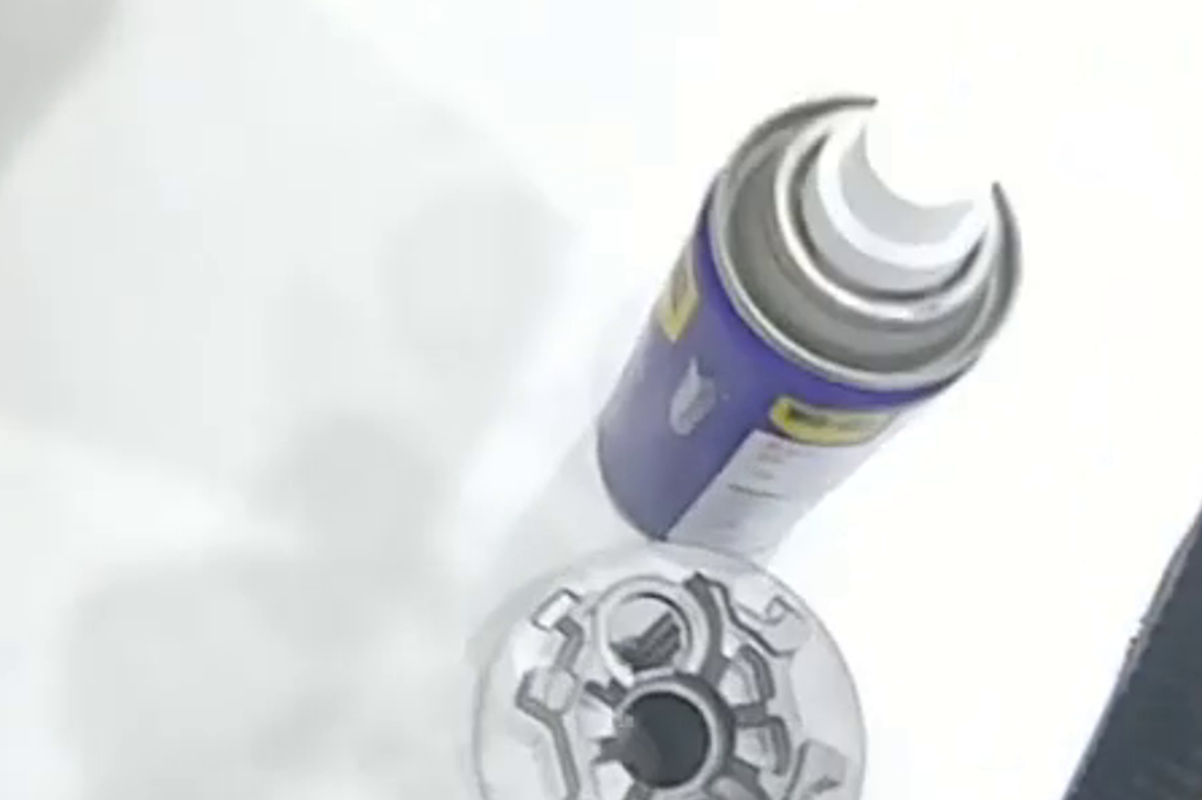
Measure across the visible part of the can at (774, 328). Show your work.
Real size ≈ 3.8 cm
Edge pixels: (677, 261), (903, 417)
Apparent size = √((903 − 677)² + (417 − 261)²) = 275 px
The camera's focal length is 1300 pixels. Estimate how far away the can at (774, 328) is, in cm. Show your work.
Depth = focal length × real size ÷ apparent size = 1300 × 3.8 ÷ 275 = 18.0 cm
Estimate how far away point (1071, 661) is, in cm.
25.7
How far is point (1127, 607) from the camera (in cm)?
26.1
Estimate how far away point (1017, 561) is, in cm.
26.1
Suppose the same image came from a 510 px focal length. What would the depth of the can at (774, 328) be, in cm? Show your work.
Depth = focal length × real size ÷ apparent size = 510 × 3.8 ÷ 275 = 7.0 cm
